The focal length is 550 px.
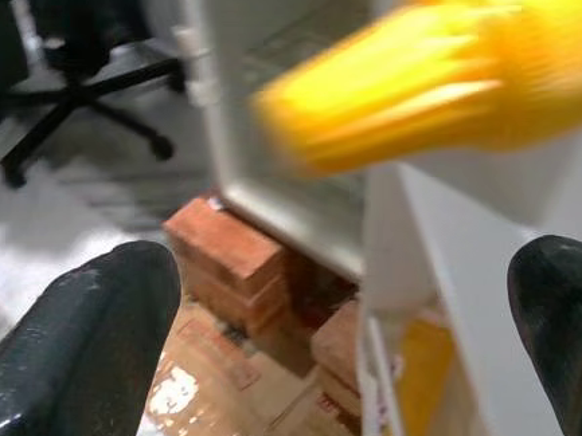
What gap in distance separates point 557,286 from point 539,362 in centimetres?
1.4

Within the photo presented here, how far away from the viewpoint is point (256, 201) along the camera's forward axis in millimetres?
904

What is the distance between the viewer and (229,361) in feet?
3.145

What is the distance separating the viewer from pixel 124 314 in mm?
75

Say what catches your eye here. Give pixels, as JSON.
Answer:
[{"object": "yellow-capped sauce bottle", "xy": [481, 35]}]

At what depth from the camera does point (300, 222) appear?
0.866 meters

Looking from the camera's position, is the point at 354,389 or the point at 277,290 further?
the point at 277,290

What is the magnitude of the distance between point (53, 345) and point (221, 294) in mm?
909

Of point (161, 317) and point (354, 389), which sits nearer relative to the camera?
point (161, 317)

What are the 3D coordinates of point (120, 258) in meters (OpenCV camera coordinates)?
(-0.027, 0.006, 0.086)

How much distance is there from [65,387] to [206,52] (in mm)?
730

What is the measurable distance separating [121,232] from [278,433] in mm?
579

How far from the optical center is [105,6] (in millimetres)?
1041

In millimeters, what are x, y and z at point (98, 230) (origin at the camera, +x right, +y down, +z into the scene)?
(-422, 28, 1208)

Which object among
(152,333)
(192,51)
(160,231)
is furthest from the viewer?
(160,231)

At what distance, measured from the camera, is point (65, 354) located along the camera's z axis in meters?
0.062

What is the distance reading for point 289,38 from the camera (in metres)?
0.853

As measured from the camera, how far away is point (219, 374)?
942mm
